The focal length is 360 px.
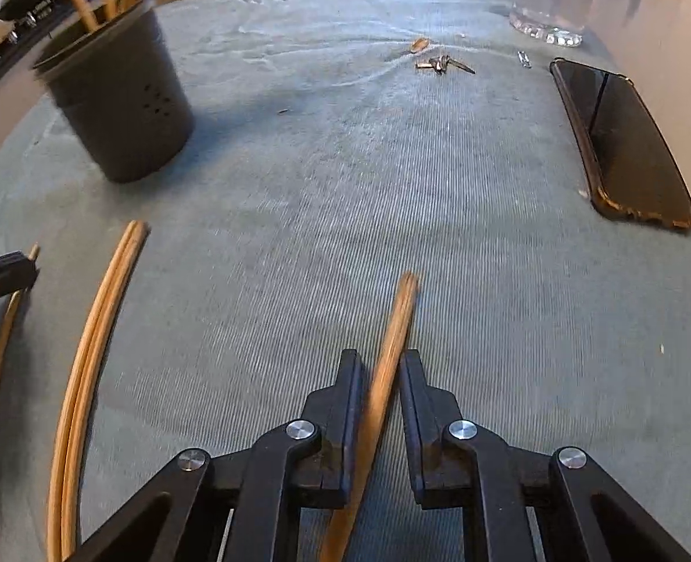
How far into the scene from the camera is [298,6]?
0.970ft

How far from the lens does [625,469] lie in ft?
0.308

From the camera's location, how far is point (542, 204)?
0.154m

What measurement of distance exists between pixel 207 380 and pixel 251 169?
110 millimetres

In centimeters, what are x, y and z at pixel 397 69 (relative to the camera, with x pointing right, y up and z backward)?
(3.3, 14.6, -21.4)

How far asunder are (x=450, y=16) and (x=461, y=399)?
33.2 centimetres

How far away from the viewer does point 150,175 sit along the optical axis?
7.48 inches

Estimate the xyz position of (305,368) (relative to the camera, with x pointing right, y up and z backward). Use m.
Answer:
(-0.015, -0.033, -0.131)

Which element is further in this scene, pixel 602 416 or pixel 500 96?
pixel 500 96

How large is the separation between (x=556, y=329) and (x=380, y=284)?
0.247ft

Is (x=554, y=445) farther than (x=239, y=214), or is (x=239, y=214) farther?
(x=239, y=214)

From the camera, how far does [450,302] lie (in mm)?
137

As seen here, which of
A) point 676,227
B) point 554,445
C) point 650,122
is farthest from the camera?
point 650,122

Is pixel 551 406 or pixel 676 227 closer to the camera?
pixel 551 406

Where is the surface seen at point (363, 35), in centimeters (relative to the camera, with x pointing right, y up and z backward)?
(1.0, 20.3, -24.5)

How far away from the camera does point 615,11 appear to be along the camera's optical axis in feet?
1.103

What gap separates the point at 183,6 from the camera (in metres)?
0.364

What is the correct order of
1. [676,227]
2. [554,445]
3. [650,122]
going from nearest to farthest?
[554,445]
[676,227]
[650,122]

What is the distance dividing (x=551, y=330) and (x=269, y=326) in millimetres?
114

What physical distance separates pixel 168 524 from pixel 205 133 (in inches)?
8.37

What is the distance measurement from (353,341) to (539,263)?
3.44 inches

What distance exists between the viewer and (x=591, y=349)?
12.0cm

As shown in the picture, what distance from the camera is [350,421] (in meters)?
0.086
